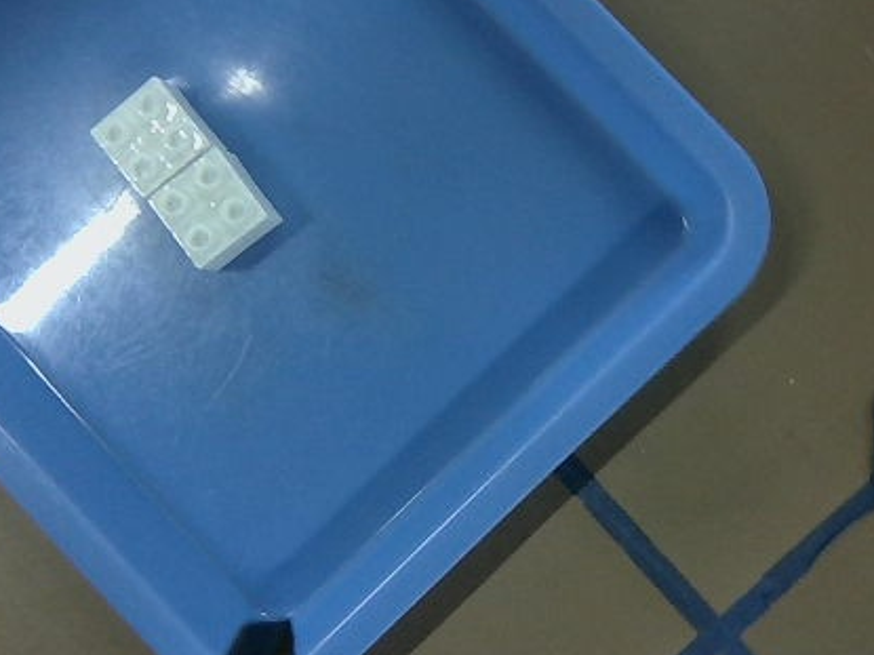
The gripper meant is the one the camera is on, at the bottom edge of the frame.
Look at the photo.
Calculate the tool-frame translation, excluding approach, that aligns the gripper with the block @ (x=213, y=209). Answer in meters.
It's 0.121 m to the left and 0.063 m up in the gripper's frame.
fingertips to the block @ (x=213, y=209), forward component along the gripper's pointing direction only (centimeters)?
About 19.8 cm, forward only.
